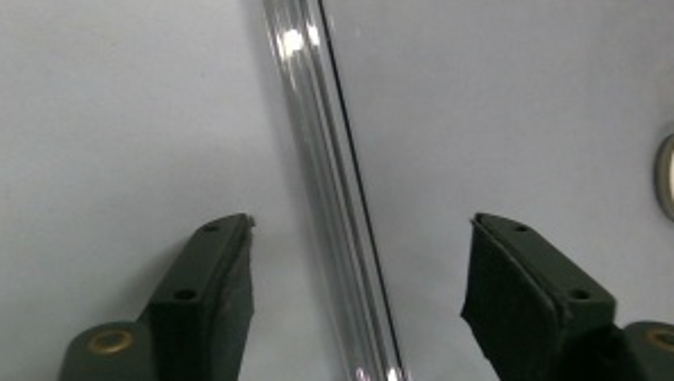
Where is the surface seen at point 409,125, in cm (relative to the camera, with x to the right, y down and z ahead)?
(1.6, -1.4, 11.4)

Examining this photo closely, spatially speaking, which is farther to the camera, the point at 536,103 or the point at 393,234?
the point at 536,103

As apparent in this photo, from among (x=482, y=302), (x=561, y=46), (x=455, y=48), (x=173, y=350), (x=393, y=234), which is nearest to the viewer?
(x=173, y=350)

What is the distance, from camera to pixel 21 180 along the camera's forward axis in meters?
0.088

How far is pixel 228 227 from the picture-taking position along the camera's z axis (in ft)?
0.278

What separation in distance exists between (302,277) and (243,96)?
0.141ft

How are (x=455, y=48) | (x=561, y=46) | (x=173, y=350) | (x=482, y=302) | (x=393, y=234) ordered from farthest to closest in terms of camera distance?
(x=561, y=46) > (x=455, y=48) > (x=393, y=234) > (x=482, y=302) > (x=173, y=350)

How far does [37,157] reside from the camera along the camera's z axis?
0.090m

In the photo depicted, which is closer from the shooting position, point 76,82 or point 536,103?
point 76,82

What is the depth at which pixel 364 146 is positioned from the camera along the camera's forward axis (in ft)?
0.348

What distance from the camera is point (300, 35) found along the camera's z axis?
10.3 cm

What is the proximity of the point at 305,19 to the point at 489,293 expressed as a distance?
6.5 centimetres

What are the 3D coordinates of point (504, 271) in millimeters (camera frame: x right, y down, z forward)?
(28, 13, 82)

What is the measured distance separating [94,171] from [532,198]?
0.366ft

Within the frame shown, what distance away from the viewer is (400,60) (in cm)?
12.1

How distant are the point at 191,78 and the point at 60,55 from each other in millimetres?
25

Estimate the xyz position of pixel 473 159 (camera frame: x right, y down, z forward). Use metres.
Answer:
(0.034, -0.008, 0.126)

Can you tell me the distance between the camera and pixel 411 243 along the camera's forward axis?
0.118 metres

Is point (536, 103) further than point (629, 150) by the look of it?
No

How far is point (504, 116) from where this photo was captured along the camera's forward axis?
0.134 meters

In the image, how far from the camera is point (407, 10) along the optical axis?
5.05 inches

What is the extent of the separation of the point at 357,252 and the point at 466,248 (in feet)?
0.114

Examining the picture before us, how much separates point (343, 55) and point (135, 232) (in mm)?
56
